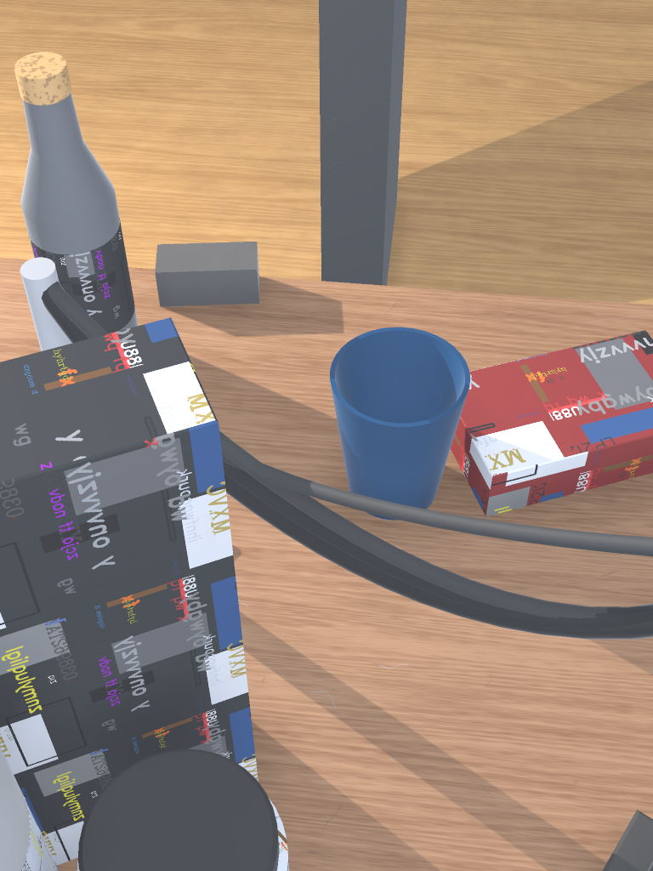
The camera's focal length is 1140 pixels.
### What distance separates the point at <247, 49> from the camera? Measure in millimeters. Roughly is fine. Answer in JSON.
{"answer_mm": 2719}

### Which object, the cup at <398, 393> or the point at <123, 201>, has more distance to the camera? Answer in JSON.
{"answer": "point at <123, 201>"}

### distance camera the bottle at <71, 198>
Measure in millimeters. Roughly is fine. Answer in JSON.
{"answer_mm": 704}

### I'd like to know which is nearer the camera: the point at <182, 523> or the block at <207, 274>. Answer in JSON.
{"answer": "point at <182, 523>"}

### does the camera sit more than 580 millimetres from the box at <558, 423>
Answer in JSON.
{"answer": true}

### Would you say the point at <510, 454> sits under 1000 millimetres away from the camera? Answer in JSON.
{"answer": true}

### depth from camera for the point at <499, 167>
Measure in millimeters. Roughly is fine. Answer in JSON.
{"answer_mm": 2397}

